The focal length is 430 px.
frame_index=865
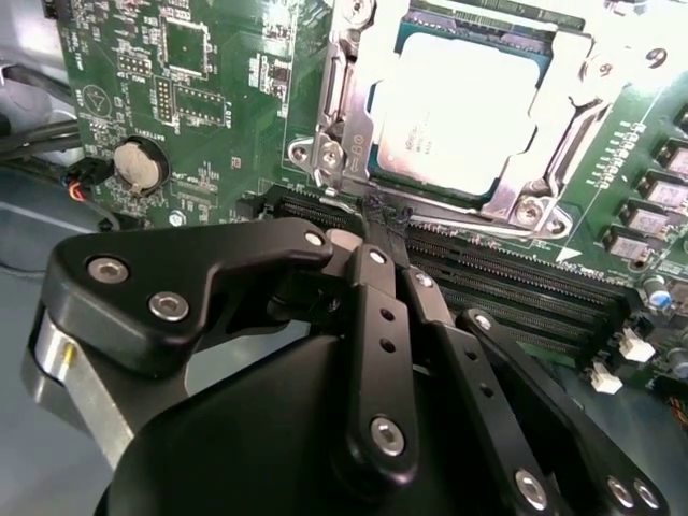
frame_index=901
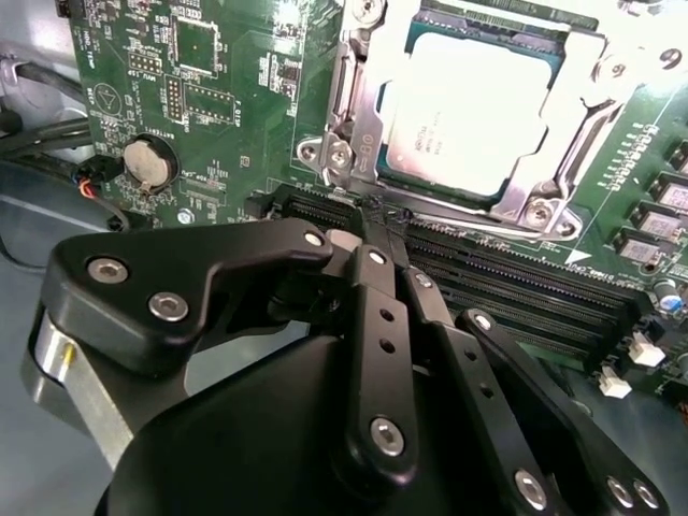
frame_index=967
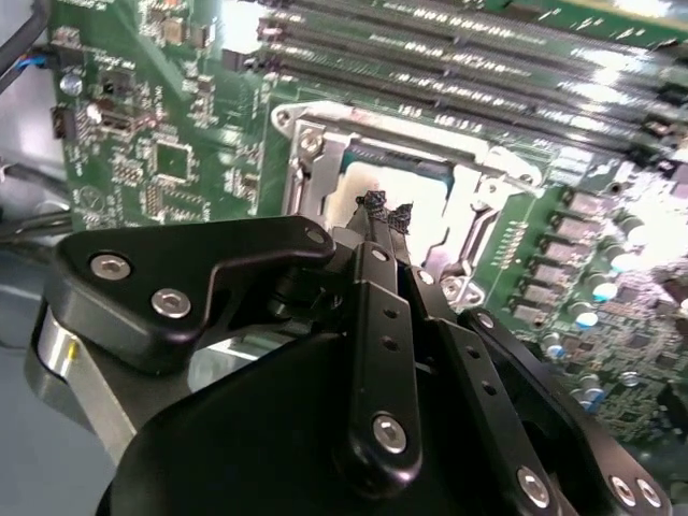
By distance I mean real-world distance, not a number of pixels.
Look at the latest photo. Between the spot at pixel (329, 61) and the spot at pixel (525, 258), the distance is 4 inches.
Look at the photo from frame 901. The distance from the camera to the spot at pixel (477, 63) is 5 inches.
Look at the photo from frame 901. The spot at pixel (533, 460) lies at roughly 3 inches from the camera.
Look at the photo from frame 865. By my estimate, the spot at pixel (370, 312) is 4 inches from the camera.
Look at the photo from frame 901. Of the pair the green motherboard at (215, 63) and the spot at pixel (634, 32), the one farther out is the green motherboard at (215, 63).
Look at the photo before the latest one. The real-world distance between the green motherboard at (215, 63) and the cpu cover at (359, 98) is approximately 2 inches.
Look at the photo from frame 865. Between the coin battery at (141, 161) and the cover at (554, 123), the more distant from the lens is the coin battery.
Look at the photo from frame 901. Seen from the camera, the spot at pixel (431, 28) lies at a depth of 5 inches.
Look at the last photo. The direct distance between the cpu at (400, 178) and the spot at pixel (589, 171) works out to 3 inches.
